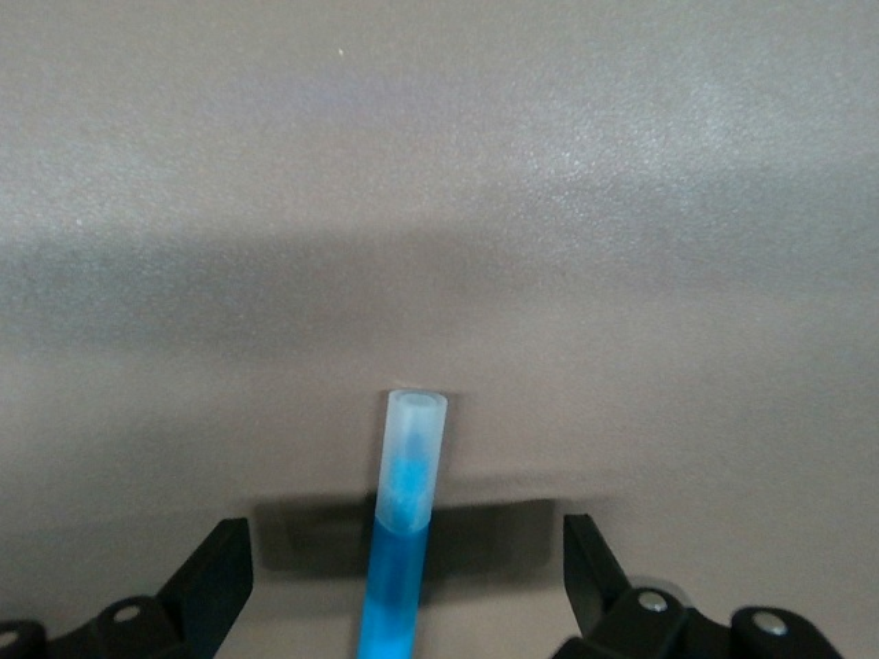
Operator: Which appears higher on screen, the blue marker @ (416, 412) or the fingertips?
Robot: the blue marker @ (416, 412)
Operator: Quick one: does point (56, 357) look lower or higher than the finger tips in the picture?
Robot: higher
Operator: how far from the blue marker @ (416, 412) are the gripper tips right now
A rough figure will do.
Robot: 46 mm
